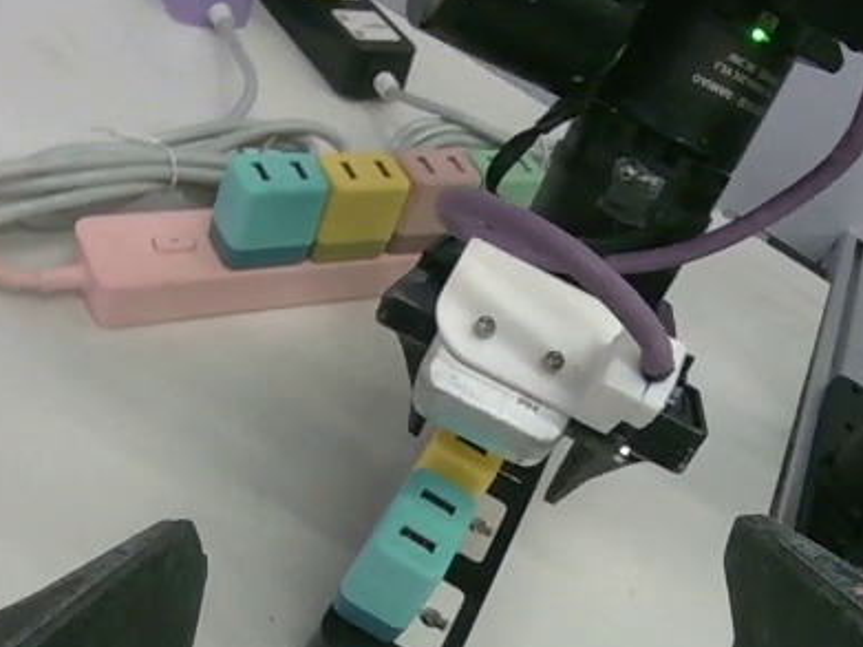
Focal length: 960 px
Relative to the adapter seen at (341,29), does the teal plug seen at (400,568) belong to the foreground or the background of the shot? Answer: the foreground
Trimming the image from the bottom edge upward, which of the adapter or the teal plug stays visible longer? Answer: the adapter
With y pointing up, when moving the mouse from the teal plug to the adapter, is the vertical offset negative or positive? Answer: positive
